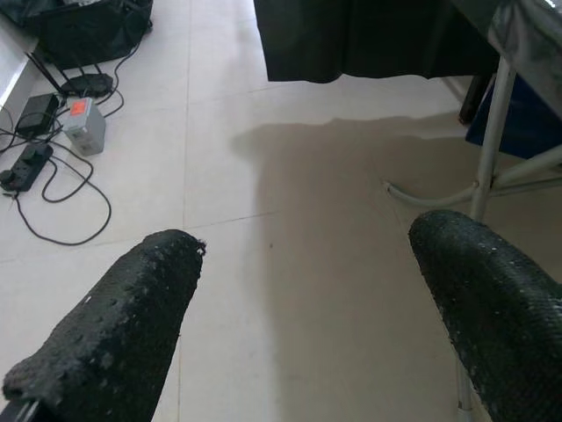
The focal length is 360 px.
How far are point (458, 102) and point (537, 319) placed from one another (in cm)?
125.8

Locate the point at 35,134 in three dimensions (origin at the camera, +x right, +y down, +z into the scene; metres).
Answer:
(-0.829, -0.290, 1.246)

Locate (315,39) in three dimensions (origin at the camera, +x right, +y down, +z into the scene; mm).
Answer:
(90, -412, 824)

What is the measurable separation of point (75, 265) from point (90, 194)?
239 mm

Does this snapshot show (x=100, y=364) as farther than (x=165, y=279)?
No

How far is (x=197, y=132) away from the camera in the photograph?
3.800 feet

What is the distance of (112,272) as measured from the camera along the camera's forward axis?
2.93 inches

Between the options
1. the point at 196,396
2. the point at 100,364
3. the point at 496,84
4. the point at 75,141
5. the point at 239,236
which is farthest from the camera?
the point at 75,141

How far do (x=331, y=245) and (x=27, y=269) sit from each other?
78.9cm

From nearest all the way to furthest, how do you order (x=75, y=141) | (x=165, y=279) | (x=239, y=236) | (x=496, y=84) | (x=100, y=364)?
(x=100, y=364), (x=165, y=279), (x=496, y=84), (x=239, y=236), (x=75, y=141)

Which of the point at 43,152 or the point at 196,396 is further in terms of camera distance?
the point at 43,152

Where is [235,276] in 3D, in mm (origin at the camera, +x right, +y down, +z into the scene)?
(-100, 143, 878)

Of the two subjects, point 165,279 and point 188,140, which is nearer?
point 165,279

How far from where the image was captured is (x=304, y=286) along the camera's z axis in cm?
84.6

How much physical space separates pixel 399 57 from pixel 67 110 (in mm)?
1155

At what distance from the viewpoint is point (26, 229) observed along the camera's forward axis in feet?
3.39

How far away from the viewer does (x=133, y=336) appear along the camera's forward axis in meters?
0.06

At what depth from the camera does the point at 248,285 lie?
86.3 centimetres

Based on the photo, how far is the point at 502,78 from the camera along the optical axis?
522mm

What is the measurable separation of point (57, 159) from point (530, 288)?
4.506 feet

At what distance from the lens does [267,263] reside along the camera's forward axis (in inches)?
34.94

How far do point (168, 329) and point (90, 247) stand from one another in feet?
3.29

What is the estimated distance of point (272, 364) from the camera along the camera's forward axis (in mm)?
761
